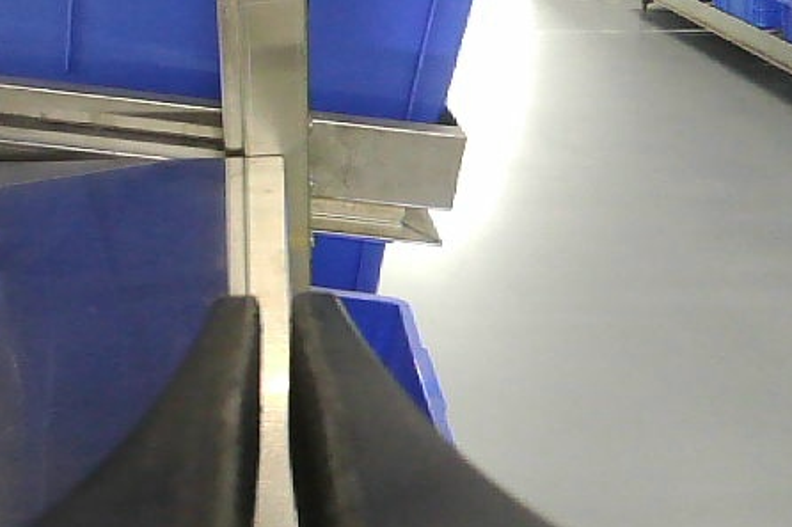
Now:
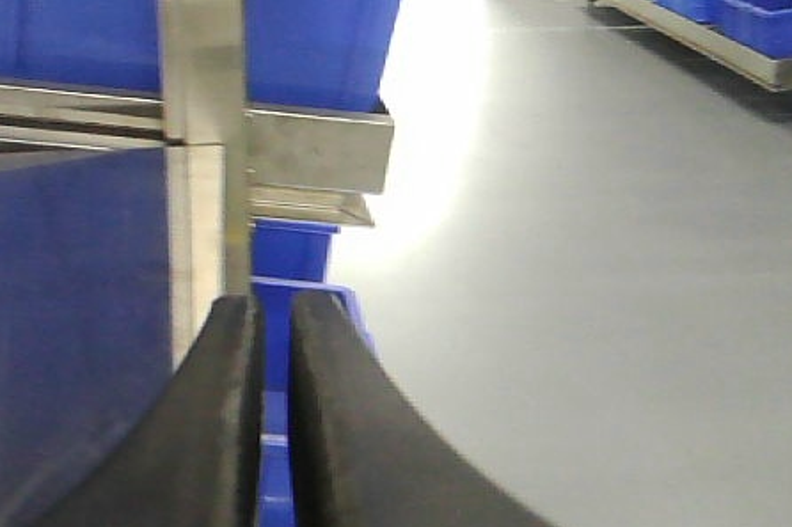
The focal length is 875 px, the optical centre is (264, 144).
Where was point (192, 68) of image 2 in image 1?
[252, 75]
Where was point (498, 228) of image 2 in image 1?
[549, 236]
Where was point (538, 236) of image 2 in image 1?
[592, 246]
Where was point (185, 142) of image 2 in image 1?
[245, 153]
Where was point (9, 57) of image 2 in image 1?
[65, 61]
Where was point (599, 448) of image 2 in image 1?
[658, 469]
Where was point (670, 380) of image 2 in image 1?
[733, 400]
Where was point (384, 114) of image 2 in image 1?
[452, 125]
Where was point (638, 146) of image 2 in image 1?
[695, 154]
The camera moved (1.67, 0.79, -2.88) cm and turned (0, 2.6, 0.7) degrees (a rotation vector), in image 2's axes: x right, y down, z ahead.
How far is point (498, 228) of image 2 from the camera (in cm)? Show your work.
In image 1: (549, 236)
Lens distortion: small
With the camera's turn undone = (549, 236) rotated by (0, -2.6, -0.7) degrees = (507, 232)
Parallax in x = 507 - 498 = 9 px, too small to triangulate
Estimated depth ≈ 228.1 cm
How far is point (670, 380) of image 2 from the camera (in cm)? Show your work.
In image 1: (733, 400)
Lens distortion: small
With the camera's turn undone = (733, 400) rotated by (0, -2.6, -0.7) degrees = (686, 389)
Parallax in x = 686 - 670 = 16 px
Pixels from centre = 686 - 264 = 422 px
Depth = (focal length × move right - pixels from centre × move ahead) / parallax = (875 × 1.67 - 422 × (-2.88)) / 16 = (1461.25 - (-1215.36)) / 16 = 2676.61 / 16 = 167.3 cm
